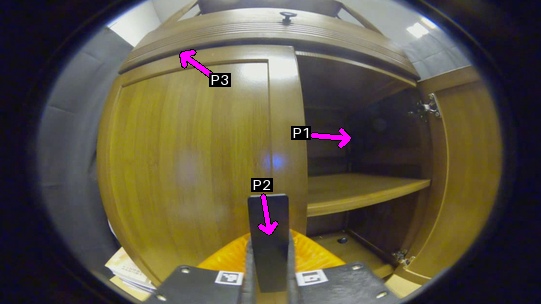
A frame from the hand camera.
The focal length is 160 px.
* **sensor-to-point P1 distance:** 19.9 inches
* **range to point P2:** 3.8 inches
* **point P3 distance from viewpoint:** 4.9 inches
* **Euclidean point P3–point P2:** 8.8 inches
